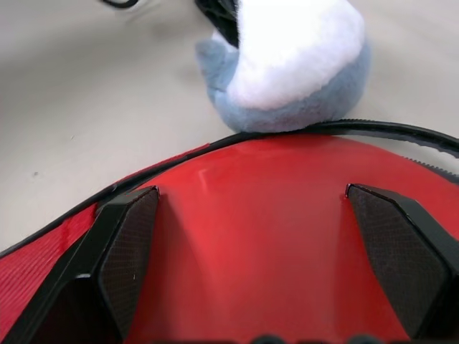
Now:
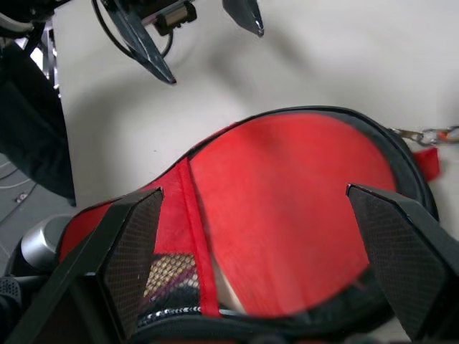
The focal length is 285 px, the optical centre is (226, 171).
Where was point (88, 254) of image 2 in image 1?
on the gripper
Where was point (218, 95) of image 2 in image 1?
[179, 95]
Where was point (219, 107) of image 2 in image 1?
[179, 114]
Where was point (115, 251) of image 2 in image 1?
on the gripper
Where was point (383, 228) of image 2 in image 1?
on the gripper
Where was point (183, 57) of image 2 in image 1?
[128, 27]
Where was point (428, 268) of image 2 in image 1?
on the gripper
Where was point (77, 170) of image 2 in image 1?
out of view
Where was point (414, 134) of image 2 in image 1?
out of view
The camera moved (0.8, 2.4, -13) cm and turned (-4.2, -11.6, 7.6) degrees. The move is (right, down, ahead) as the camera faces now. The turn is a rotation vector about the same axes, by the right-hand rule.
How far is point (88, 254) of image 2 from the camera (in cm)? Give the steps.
Match in image 1: it moves with the camera, so can't triangulate
Estimated depth: about 6.2 cm
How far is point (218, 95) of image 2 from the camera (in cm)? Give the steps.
Match in image 1: (179, 95)
Lens distortion: small
Without the rotation = (179, 95) rotated by (4.2, 11.6, -7.6) degrees = (226, 77)
Shift in y = 77 - 95 = -18 px
Pixels from centre = 77 - 171 = -94 px
Depth = (focal length * move down - pixels from centre * move ahead) / shift = (285 * 2.4 - (-94) * (-13)) / (-18) = (684 - 1222) / (-18) = -538 / (-18) = 29.9 cm
